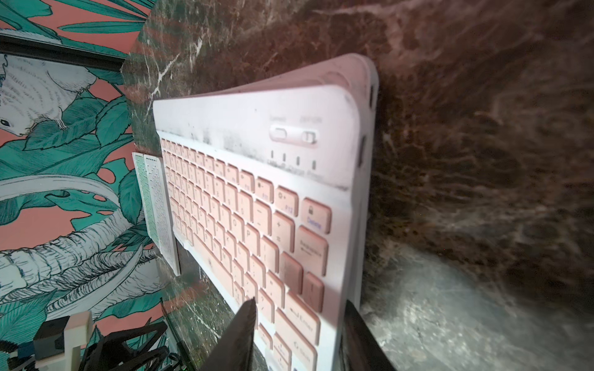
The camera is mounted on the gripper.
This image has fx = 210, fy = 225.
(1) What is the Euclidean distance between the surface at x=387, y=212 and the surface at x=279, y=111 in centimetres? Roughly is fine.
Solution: 7
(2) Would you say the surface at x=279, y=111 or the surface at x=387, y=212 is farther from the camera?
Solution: surface at x=387, y=212
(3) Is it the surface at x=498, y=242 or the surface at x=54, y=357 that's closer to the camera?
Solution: surface at x=498, y=242
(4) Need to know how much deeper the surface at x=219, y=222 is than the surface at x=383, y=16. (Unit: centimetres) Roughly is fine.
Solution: 6
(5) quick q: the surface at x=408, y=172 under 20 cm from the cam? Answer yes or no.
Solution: yes
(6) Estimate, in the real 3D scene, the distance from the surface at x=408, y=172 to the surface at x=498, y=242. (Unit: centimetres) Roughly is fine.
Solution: 4
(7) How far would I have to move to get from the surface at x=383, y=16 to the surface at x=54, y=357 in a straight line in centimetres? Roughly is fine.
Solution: 45
